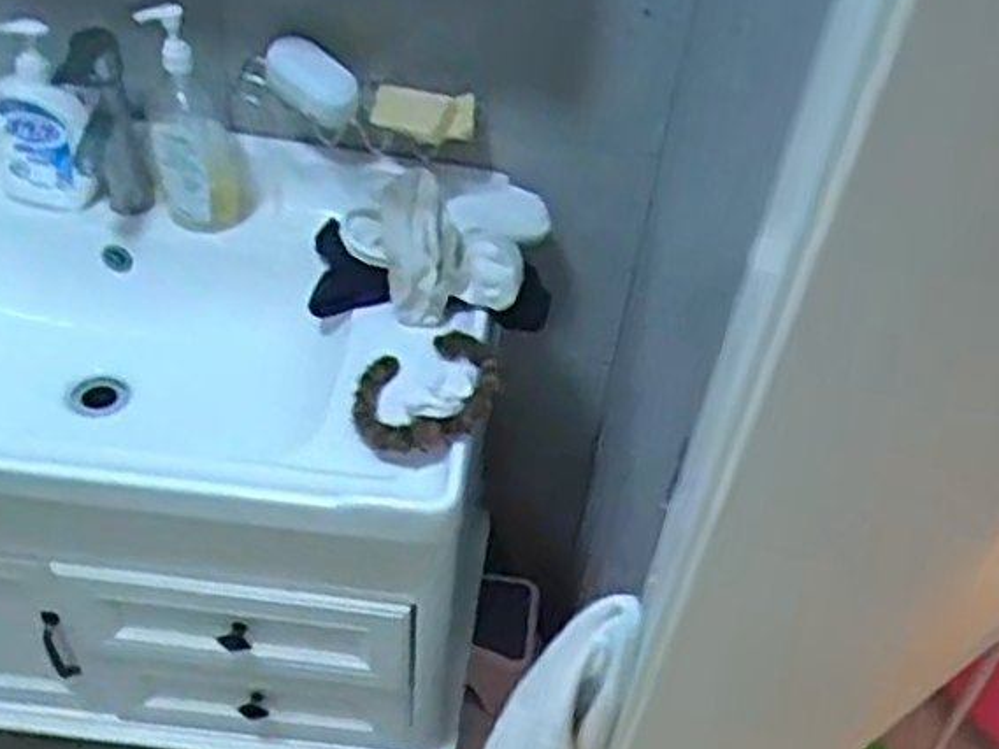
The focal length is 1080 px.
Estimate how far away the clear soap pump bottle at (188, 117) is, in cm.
109.8
